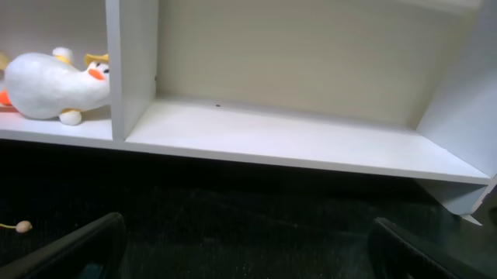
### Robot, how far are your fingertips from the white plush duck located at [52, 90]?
The separation between the fingertips and the white plush duck located at [52, 90] measures 291mm.

